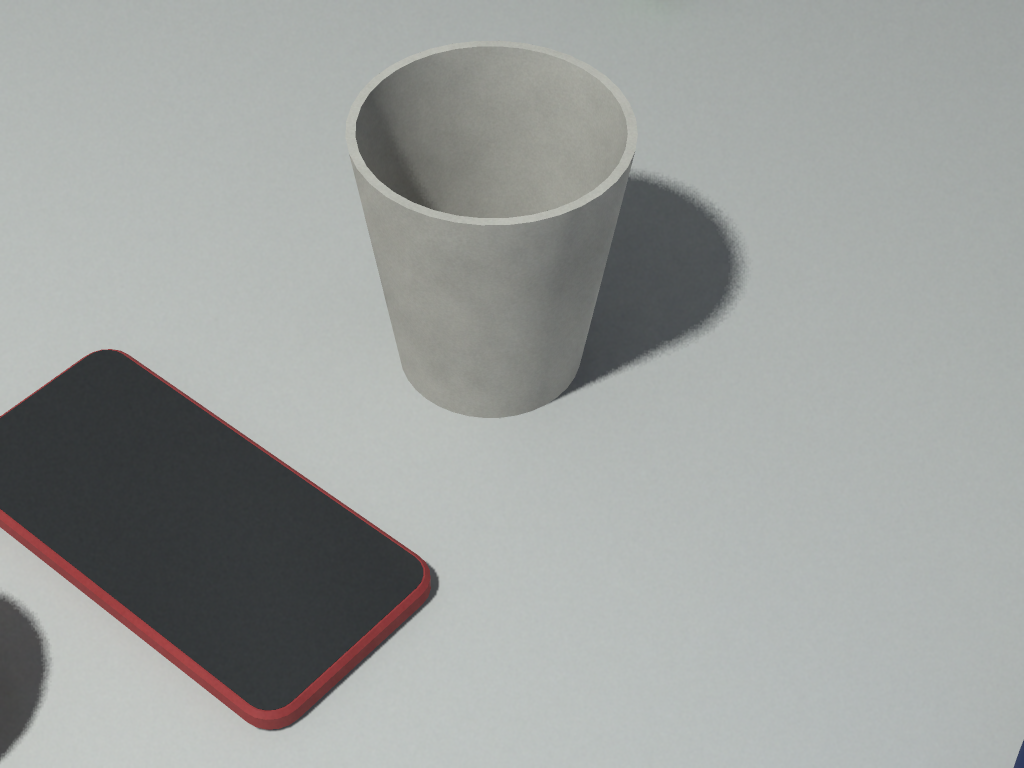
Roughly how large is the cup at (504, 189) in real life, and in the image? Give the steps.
True size ≈ 11.7 cm
Endpoints: (468, 42), (556, 396)
Size in pixels = √((556 − 468)² + (396 − 42)²) = 365 px
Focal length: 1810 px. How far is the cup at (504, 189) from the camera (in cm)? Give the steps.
Depth = focal length × true size / size in pixels = 1810 × 11.7 / 365 = 58.0 cm
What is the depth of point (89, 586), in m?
0.53
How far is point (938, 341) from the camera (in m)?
0.62
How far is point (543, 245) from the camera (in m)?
0.52
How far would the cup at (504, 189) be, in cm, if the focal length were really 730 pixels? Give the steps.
Depth = focal length × true size / size in pixels = 730 × 11.7 / 365 = 23.4 cm
